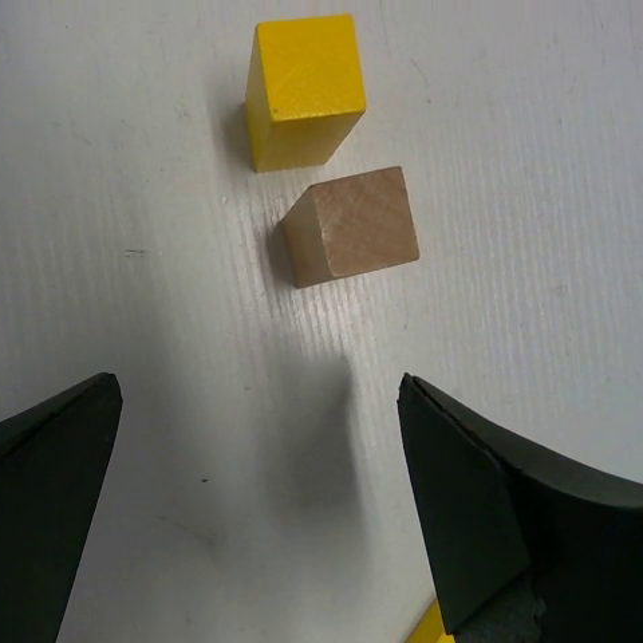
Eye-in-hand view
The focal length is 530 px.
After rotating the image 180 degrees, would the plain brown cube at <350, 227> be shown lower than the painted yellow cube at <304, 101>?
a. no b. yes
a.

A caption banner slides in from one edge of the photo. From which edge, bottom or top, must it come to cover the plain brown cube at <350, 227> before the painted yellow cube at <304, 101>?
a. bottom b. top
a.

